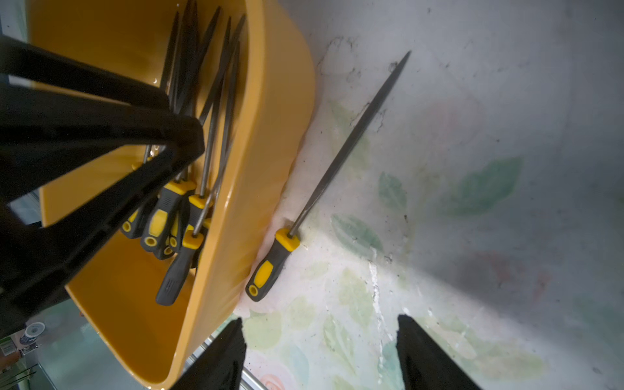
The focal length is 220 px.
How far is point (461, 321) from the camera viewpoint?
0.12 m

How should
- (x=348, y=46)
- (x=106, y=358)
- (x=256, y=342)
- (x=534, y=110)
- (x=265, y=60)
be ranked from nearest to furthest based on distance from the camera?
(x=265, y=60), (x=534, y=110), (x=348, y=46), (x=256, y=342), (x=106, y=358)

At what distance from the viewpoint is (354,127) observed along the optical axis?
123 mm

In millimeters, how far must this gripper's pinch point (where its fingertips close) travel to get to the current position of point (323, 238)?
56

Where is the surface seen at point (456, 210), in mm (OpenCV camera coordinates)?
(72, 5, 110)

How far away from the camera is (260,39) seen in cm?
6.4

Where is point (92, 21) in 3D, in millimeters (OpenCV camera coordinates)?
(-133, -100, 132)

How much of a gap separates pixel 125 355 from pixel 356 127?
217 millimetres

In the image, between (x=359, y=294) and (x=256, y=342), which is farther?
(x=256, y=342)

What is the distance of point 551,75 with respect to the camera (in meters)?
0.09

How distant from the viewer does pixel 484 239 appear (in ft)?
0.35

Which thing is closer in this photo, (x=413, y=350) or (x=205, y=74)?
(x=413, y=350)

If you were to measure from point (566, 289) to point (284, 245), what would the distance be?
14.0 centimetres

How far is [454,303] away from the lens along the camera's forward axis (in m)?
0.12

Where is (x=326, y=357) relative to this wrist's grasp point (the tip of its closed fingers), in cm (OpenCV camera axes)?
(1.0, 5.8, 6.7)

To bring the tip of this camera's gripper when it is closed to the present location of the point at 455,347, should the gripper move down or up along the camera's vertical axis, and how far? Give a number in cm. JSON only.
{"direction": "down", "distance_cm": 2.6}

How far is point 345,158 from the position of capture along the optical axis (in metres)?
0.13

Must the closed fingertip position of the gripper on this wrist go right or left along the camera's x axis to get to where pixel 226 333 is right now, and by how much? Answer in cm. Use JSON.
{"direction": "left", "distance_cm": 3.3}

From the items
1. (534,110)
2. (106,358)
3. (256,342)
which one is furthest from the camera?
(106,358)

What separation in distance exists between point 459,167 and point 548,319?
3.08 inches

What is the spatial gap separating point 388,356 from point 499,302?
7.0 cm

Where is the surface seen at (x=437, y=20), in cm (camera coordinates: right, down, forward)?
(5.7, -7.6, 10.0)

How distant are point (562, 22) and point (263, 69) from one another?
0.380ft

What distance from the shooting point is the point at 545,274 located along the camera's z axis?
0.10 meters

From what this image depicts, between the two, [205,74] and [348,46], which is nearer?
[348,46]

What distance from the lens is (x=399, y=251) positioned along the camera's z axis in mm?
126

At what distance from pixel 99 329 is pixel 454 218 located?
0.25 m
